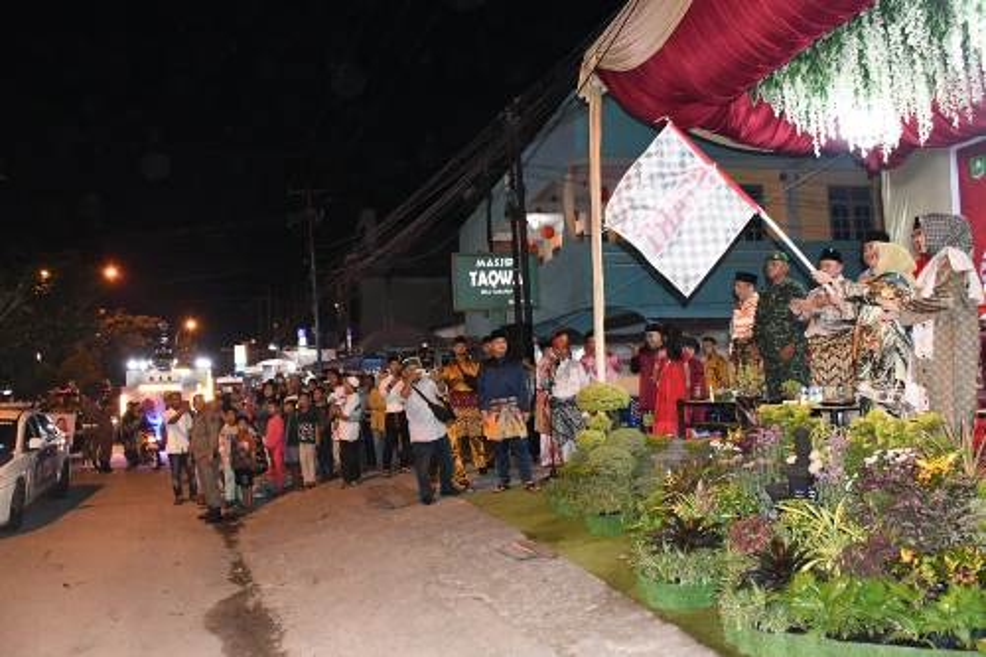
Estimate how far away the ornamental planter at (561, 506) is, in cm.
980.5
